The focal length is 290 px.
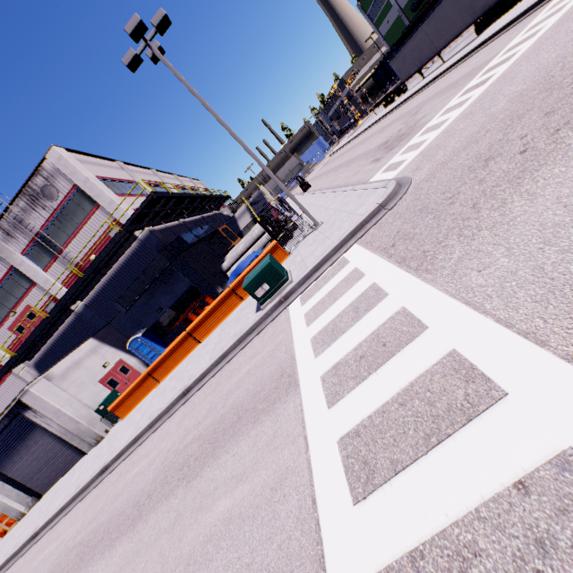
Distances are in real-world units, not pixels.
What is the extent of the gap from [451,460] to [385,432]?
80 centimetres

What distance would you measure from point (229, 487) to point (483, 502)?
12.8 feet

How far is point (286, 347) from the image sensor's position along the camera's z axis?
278 inches

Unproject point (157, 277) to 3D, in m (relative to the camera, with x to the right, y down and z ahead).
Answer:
(-9.28, -0.67, 20.55)

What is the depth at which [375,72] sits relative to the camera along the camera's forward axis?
52625mm

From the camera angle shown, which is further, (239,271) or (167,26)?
(239,271)

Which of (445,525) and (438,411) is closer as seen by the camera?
(445,525)

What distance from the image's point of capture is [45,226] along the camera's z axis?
67.3 ft

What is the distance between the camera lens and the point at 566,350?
251 cm

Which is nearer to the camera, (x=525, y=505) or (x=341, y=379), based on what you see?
(x=525, y=505)

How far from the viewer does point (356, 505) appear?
2924 millimetres

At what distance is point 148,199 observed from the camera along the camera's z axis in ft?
57.1

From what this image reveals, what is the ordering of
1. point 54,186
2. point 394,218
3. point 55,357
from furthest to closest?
point 55,357, point 54,186, point 394,218

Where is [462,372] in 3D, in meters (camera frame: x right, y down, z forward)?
(1.90, 0.93, 3.10)

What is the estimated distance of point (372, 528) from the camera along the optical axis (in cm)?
266

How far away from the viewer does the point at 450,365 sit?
326cm

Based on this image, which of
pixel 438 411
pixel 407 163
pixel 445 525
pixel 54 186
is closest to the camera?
pixel 445 525

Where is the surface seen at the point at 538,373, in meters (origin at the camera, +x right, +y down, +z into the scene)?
(2.24, 0.78, 2.54)

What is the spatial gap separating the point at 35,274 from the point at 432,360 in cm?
2717

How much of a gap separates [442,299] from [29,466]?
2443 centimetres

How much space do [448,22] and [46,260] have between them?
115 ft

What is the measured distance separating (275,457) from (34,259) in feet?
83.7

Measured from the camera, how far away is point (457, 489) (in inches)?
94.0
